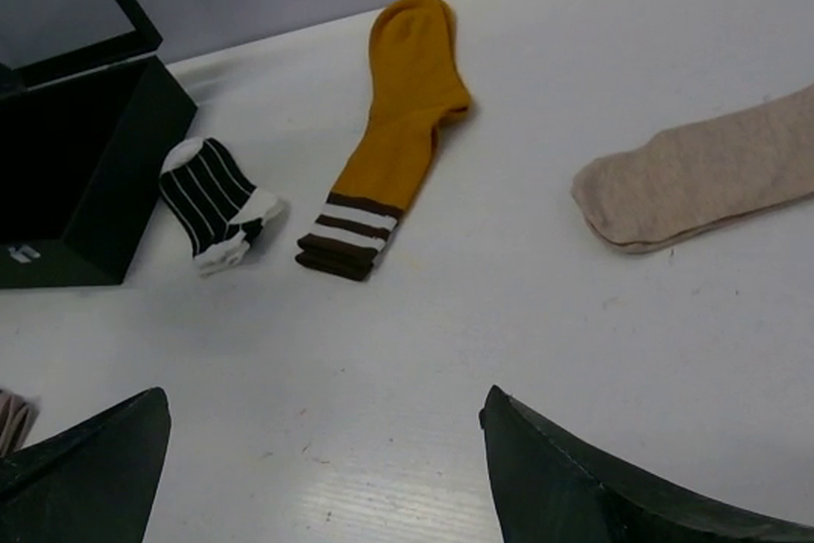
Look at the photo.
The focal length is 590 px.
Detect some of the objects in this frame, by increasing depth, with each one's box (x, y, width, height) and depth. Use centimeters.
beige sock: [572, 86, 242, 167]; 37.0 cm
black white striped sock: [159, 138, 124, 134]; 55.9 cm

